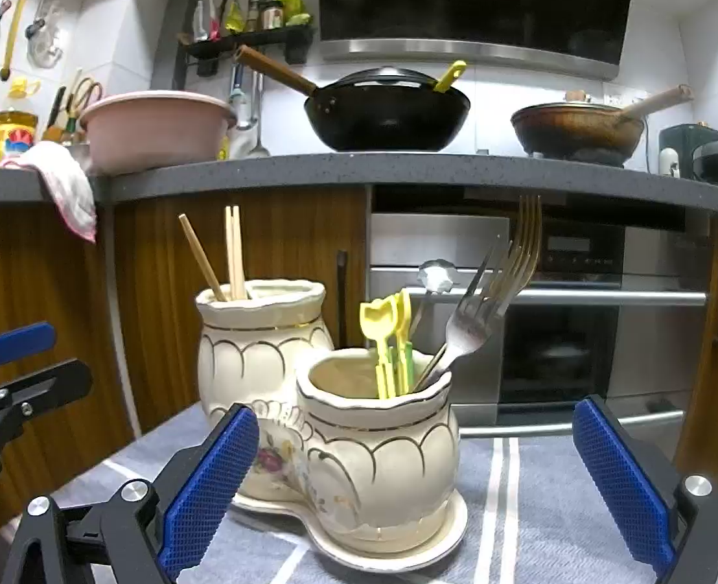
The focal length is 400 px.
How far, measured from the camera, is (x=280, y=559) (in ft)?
0.67

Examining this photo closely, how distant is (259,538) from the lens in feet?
0.72

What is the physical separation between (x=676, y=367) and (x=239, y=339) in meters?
0.69

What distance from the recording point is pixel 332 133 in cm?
76.3

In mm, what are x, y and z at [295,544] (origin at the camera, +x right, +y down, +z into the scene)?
(-46, 160, 217)

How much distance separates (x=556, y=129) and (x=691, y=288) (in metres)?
0.42

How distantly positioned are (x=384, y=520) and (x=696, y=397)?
0.70 metres

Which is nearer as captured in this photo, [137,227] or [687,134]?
[137,227]

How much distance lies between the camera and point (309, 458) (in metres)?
0.18

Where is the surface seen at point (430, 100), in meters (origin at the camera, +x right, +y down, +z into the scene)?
(0.125, -0.363, 0.684)

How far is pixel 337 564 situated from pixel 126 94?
646 mm

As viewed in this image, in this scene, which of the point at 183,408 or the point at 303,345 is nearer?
the point at 303,345

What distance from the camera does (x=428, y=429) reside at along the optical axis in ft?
0.58

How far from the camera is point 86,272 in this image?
0.57m

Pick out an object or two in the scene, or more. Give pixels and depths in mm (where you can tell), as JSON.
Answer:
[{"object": "brown pan", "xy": [579, 129], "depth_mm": 667}, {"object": "built-in oven", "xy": [547, 320], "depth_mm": 543}, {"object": "black wok", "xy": [388, 116], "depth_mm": 696}, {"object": "spice rack", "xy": [249, 38]}, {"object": "pink basin", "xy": [155, 129], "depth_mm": 533}]

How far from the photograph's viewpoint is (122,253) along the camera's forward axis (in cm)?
62.5

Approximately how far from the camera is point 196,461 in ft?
0.28

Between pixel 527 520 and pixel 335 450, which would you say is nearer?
pixel 335 450
